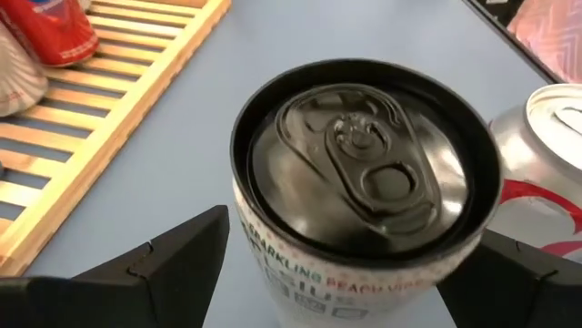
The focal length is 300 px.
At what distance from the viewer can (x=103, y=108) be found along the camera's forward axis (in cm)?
27.6

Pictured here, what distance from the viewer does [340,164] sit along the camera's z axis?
0.231ft

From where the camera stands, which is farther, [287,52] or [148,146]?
[287,52]

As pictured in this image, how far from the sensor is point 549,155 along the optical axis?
0.381ft

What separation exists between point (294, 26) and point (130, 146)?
0.878ft

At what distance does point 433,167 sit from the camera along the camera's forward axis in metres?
0.073

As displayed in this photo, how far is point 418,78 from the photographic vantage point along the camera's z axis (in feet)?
0.269

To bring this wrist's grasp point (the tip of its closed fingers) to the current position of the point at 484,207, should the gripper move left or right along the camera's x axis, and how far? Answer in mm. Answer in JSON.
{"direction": "right", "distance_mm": 34}

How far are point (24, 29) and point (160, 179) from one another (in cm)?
19.4

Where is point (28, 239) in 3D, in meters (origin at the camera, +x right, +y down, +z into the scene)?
(-0.173, 0.048, 0.190)

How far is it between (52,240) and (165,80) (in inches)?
6.79

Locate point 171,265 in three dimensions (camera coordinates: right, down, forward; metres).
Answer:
(-0.028, 0.023, 0.066)

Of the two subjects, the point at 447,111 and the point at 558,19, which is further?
the point at 558,19

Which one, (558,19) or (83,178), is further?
(558,19)

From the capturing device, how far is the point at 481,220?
0.215ft

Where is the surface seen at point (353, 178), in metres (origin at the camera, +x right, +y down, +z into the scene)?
(0.014, 0.003, 0.069)

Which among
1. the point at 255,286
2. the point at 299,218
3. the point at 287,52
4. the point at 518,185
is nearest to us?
the point at 299,218

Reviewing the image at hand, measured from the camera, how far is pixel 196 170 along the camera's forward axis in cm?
25.2

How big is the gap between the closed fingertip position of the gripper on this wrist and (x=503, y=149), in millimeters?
91

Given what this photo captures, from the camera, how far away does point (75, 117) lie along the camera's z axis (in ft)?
0.874

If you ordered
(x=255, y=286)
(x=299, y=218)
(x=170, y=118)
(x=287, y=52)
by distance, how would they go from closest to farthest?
(x=299, y=218)
(x=255, y=286)
(x=170, y=118)
(x=287, y=52)

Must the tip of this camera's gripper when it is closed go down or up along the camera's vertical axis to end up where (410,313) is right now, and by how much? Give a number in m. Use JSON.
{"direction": "down", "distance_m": 0.079}

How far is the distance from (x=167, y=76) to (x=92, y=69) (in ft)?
0.297

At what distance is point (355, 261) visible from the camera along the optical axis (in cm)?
6.0

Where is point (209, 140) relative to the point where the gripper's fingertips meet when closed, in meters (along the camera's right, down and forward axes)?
(-0.089, -0.042, 0.164)

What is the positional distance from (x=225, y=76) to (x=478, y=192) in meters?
0.306

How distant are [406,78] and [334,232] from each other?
0.164 ft
